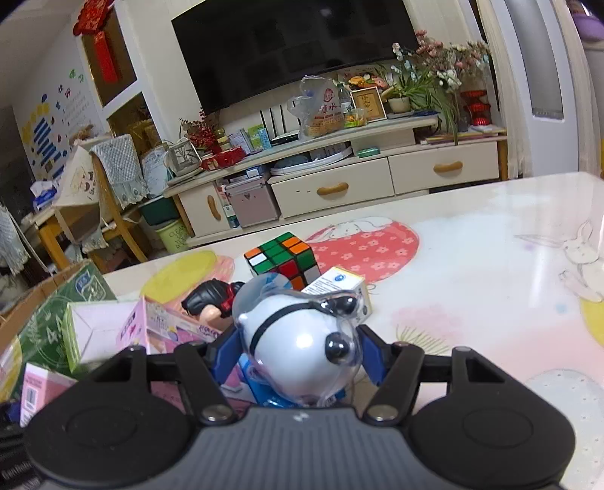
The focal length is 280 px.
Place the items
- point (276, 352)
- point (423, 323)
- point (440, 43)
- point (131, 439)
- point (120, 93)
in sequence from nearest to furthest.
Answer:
point (131, 439) < point (276, 352) < point (423, 323) < point (440, 43) < point (120, 93)

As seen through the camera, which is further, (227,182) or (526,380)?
(227,182)

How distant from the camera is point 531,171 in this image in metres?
0.841

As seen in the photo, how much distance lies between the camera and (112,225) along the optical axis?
129.4 centimetres

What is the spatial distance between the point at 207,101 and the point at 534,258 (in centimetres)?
149.9

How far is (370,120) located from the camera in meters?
1.050

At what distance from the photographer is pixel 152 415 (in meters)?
0.048

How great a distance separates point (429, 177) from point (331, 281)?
1.039m

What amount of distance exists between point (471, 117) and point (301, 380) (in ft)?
4.616

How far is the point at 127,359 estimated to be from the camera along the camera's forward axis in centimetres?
7.4

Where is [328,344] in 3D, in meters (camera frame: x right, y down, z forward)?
(0.011, 0.030, 0.102)

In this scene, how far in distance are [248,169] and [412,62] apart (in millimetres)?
912

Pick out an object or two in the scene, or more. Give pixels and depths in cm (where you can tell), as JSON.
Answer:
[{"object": "table", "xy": [472, 271], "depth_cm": 20.5}, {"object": "square-tiled puzzle cube", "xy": [281, 260], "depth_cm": 22.1}, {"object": "glossy white panda toy", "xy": [298, 347], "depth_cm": 10.3}, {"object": "small white carton", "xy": [338, 287]}]

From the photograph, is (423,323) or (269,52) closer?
(423,323)

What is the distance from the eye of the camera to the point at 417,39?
892 mm

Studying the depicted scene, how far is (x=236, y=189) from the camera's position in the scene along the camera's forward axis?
1.200 m

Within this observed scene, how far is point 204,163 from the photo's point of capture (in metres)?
1.217

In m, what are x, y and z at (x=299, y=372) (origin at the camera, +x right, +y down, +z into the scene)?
(0.000, 0.041, 0.100)
